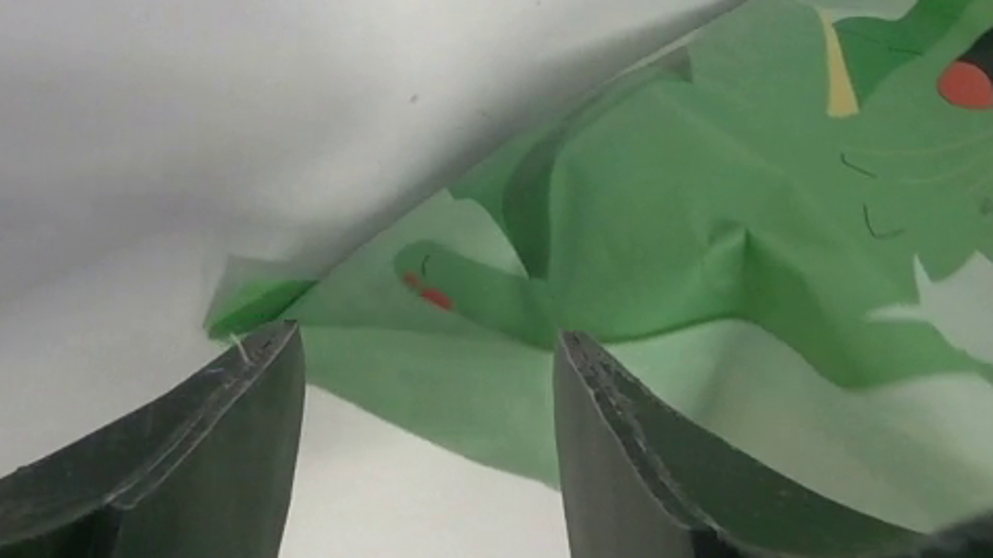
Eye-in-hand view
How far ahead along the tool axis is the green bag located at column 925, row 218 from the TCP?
about 0.031 metres

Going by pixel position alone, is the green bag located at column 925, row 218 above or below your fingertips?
above

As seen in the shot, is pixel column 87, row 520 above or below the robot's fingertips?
below

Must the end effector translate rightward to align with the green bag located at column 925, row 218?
yep

